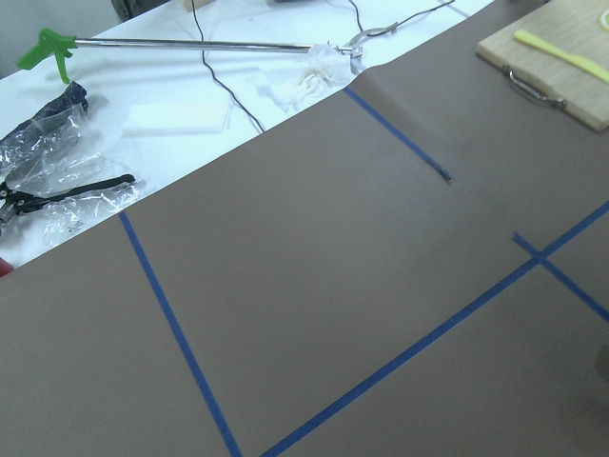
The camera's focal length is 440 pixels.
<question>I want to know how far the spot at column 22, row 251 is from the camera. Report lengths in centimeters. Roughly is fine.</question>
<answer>I'd say 74cm.</answer>
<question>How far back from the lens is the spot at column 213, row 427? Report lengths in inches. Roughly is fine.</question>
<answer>It's about 18in away.</answer>
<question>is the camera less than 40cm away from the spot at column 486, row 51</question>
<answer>no</answer>
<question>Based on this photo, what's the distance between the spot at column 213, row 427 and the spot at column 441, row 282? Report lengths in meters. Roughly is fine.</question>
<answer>That's roughly 0.30m.</answer>
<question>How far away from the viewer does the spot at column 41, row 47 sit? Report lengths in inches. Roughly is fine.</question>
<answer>That's 37in.</answer>
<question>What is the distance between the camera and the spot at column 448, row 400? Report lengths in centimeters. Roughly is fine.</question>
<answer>Maybe 45cm.</answer>
